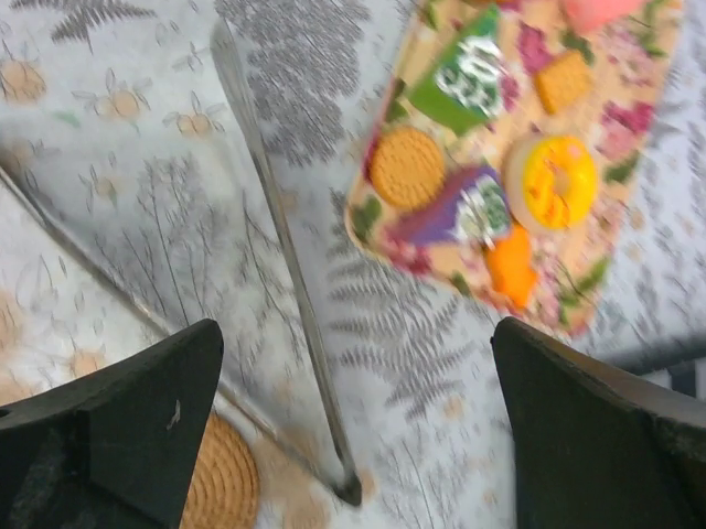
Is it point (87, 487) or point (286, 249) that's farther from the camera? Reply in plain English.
The more distant is point (286, 249).

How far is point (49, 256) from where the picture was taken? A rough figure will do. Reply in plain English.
Depth: 23 cm.

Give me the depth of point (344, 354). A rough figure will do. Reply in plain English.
About 29 cm from the camera.

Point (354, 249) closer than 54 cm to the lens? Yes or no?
yes

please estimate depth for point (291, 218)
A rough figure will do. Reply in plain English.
Roughly 28 cm.

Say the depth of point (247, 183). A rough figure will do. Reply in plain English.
About 26 cm from the camera.

